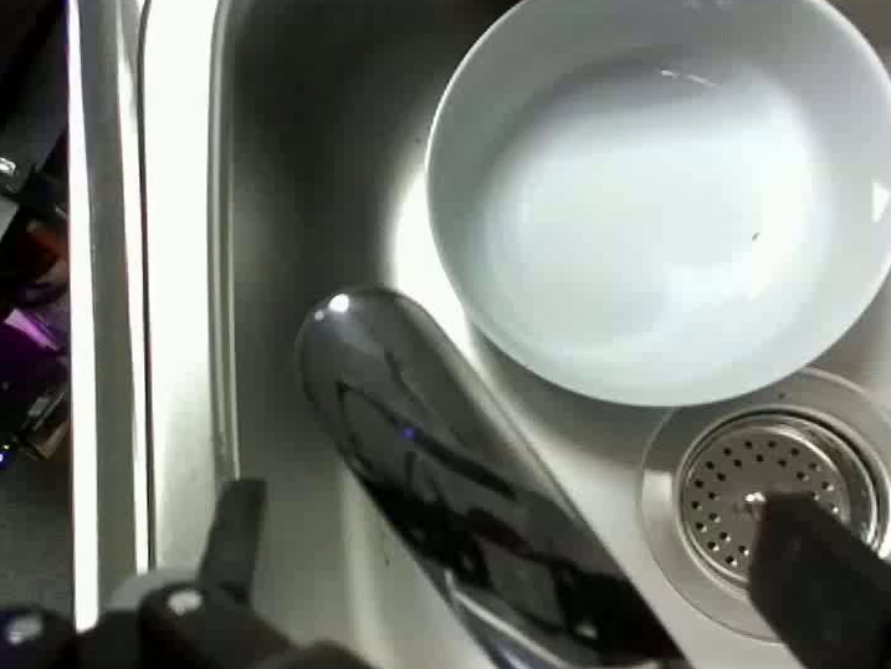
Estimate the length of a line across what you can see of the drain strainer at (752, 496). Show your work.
Real span ≈ 7.9 cm
Edge pixels: (680, 520), (862, 462)
Apparent span = √((862 - 680)² + (520 - 462)²) = 191 px
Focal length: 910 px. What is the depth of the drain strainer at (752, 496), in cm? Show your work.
Depth = focal length × real span / apparent span = 910 × 7.9 / 191 = 37.6 cm
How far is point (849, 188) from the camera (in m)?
0.36
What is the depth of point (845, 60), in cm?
34.4
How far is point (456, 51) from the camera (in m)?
0.41
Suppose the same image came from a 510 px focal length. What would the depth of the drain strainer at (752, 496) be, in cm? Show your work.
Depth = focal length × real span / apparent span = 510 × 7.9 / 191 = 21.1 cm
